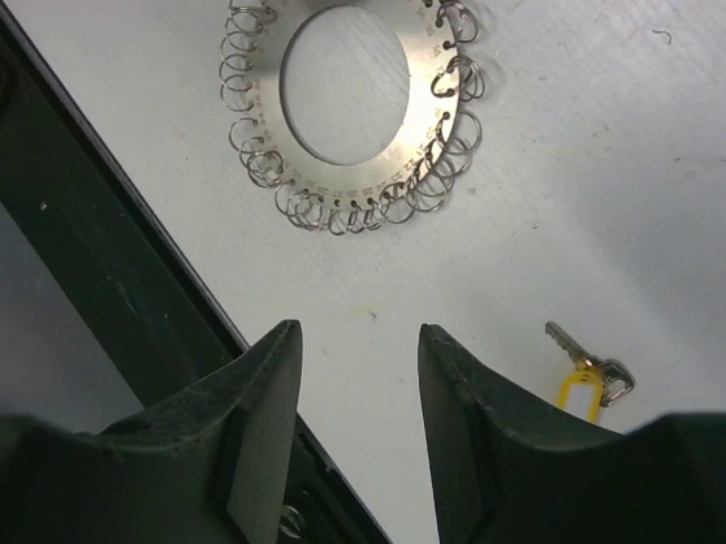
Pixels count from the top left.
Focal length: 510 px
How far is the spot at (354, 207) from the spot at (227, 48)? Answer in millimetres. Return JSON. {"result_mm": 132}
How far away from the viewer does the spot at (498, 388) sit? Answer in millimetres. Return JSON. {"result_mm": 94}
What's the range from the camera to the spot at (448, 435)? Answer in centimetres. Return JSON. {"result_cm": 9.7}
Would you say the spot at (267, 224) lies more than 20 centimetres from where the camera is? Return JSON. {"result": true}
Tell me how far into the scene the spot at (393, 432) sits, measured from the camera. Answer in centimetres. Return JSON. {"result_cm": 34.3}
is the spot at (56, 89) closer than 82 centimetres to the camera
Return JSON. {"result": true}
